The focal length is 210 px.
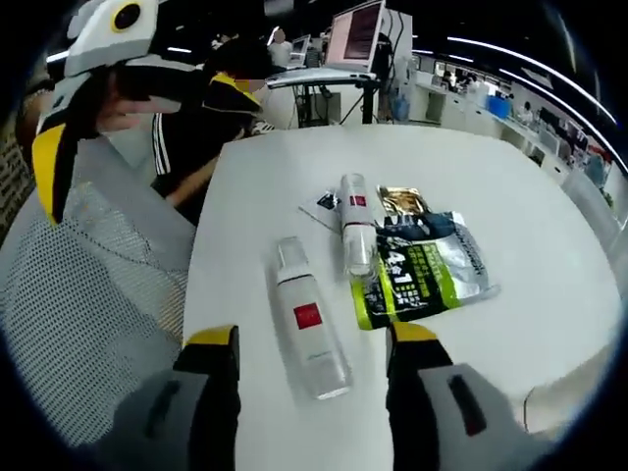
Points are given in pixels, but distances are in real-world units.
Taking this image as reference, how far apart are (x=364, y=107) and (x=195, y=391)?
75.9 centimetres

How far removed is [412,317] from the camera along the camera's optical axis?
0.138 m

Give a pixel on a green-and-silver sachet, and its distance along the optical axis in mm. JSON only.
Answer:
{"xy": [422, 270], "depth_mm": 165}

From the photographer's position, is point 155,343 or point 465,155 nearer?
point 155,343

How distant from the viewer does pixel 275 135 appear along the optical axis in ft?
1.359

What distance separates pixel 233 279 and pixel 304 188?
147 millimetres

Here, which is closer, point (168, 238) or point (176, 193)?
point (168, 238)

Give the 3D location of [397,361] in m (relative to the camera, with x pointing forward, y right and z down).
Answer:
(0.071, 0.037, 0.054)

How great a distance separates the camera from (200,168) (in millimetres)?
503

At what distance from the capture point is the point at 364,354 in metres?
0.124

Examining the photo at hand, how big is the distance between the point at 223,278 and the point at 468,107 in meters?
2.880

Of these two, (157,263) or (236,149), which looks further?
(236,149)

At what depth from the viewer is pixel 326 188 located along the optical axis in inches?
10.24

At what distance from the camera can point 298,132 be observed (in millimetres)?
418

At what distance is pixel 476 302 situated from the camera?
13.7cm

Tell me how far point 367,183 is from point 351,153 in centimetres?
9.6

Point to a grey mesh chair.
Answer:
[78,294]

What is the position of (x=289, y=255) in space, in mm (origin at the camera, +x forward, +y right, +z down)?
(156, -17, 16)

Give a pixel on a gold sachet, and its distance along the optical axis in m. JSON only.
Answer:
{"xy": [397, 201], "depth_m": 0.234}

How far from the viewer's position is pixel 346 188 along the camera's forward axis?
0.668 feet
